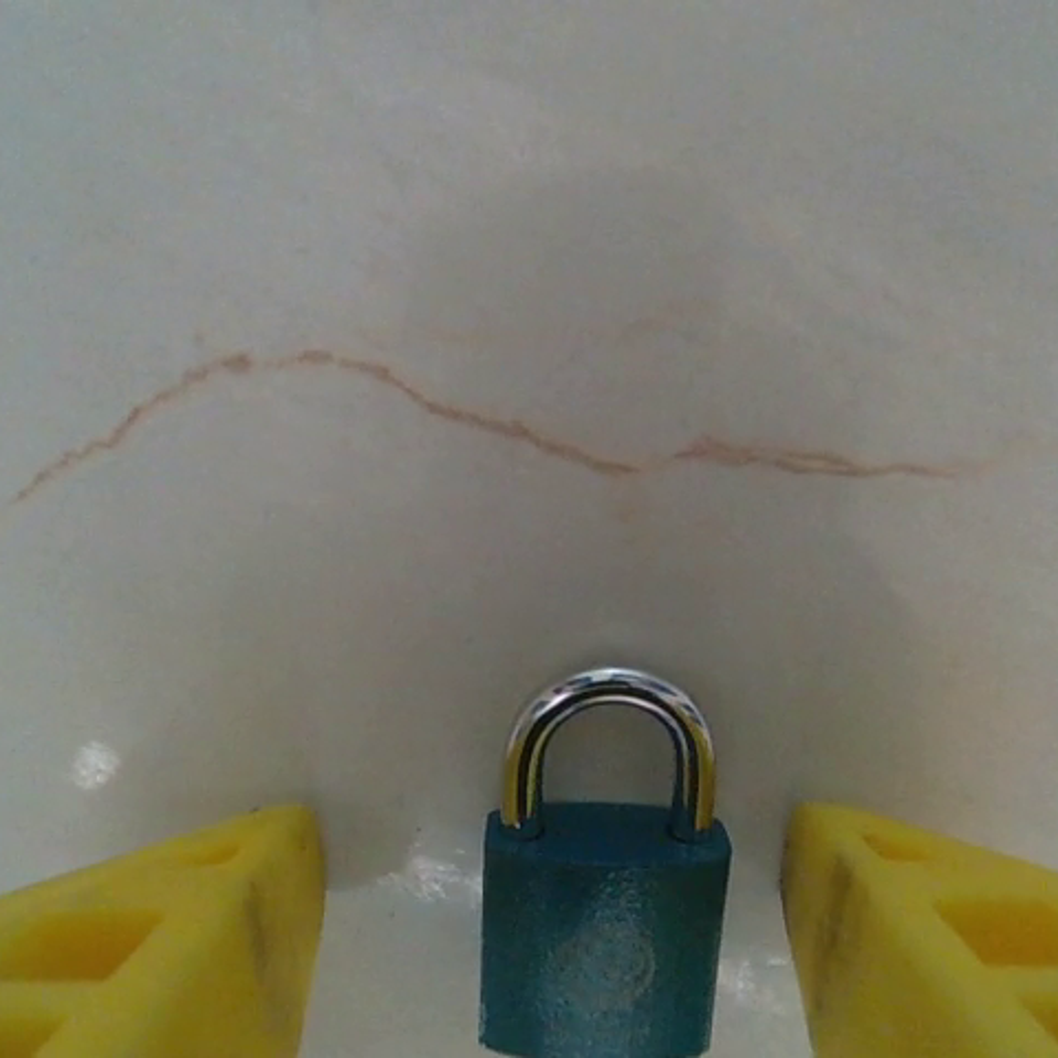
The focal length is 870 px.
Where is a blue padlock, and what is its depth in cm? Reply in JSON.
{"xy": [605, 926], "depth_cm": 8.4}
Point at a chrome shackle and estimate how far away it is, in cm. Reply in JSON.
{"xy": [607, 717], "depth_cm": 8.9}
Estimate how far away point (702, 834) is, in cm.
8.6
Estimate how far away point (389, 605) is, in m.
0.087
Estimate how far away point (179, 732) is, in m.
0.091
